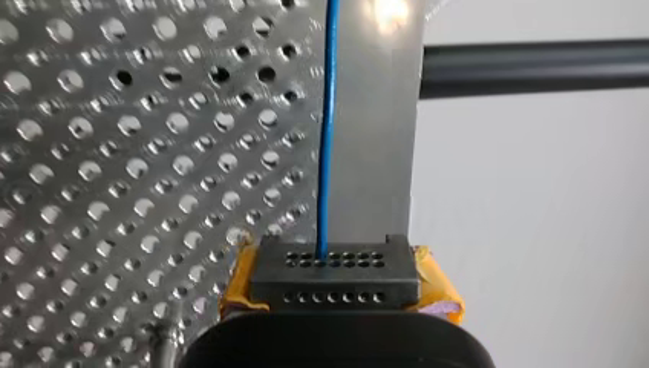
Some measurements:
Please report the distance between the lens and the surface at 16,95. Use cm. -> 18.8 centimetres
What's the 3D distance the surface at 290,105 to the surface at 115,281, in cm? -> 12.3 centimetres
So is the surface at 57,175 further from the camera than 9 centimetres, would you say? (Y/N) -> Y
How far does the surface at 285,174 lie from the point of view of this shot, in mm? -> 222 millimetres
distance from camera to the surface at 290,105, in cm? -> 20.9 centimetres
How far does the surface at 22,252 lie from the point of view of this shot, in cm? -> 21.5 centimetres
